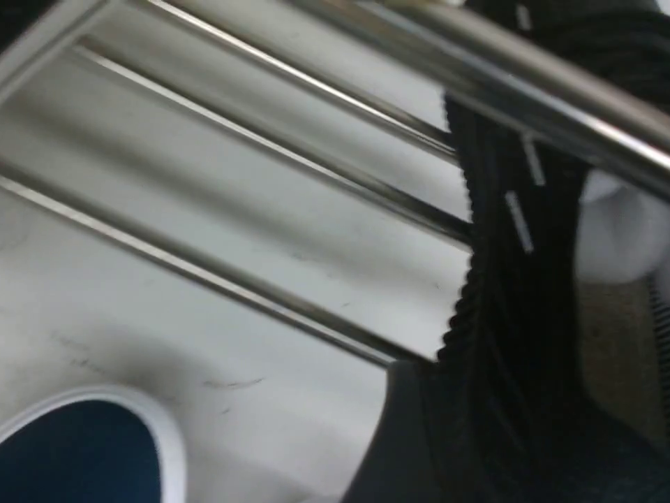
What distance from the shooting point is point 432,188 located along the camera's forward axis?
1.091 feet

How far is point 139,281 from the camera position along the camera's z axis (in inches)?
10.96

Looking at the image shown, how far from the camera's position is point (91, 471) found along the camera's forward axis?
20.9cm

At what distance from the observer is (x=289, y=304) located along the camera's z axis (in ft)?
0.96

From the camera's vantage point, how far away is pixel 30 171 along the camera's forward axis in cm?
28.3

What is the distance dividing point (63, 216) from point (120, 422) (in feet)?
0.35

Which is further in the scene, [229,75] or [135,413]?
[229,75]

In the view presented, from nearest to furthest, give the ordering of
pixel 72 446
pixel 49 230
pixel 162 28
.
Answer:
1. pixel 72 446
2. pixel 49 230
3. pixel 162 28

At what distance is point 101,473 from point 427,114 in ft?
0.79

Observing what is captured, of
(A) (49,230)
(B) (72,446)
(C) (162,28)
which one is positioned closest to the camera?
(B) (72,446)

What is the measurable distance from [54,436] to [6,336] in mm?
64

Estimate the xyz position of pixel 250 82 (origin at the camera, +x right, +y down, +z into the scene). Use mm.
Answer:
(-44, -88, 328)

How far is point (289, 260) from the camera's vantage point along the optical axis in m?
0.30

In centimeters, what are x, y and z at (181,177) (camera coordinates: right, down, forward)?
(-7.4, -3.6, 30.0)

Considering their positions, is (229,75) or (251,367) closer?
(251,367)

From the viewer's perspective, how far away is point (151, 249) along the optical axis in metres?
0.28

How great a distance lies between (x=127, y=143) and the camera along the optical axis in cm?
29.9

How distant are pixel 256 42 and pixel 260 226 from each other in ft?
0.35

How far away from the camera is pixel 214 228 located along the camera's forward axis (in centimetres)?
29.5

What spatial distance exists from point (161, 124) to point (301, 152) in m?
0.07

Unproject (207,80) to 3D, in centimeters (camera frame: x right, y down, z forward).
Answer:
(-6.5, -8.7, 32.1)

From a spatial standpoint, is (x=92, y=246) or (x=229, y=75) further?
(x=229, y=75)

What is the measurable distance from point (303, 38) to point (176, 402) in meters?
0.20
